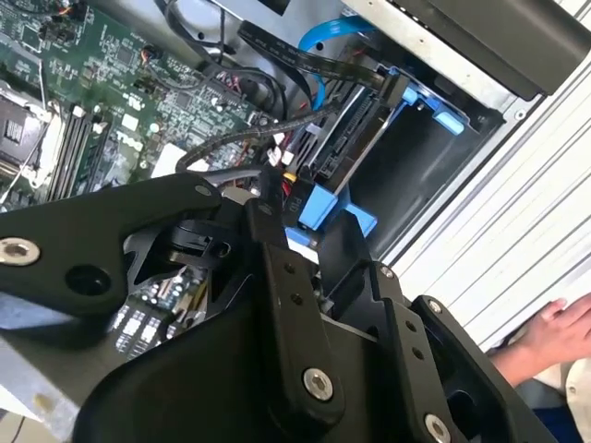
### Work out how far point (419, 29) is from the blue-framed disk at (353, 138).
A: 2.2 centimeters
B: 6.5 centimeters
C: 3.2 centimeters
D: 4.5 centimeters
B

### Say which is nearer to the lens: the blue-framed disk at (353, 138) or point (182, 253).
A: the blue-framed disk at (353, 138)
B: point (182, 253)
B

### How much distance lies between point (553, 209) and point (303, 233), point to point?
A: 55.6 centimeters
B: 102.6 centimeters
C: 16.4 centimeters
D: 30.2 centimeters
D

### From where the camera sits, does point (553, 209) lie nearer than point (303, 233)?
A: No
B: Yes
A

### What's the range from the camera to point (454, 201)?
A: 19.5 centimeters
B: 38.1 centimeters
B

### How far is point (51, 274) away from point (182, 253)?
A: 2.3 centimeters
B: 4.7 centimeters
B

### Say the depth of point (51, 274).
A: 6.4 centimeters
B: 2.7 centimeters
C: 4.2 centimeters
A

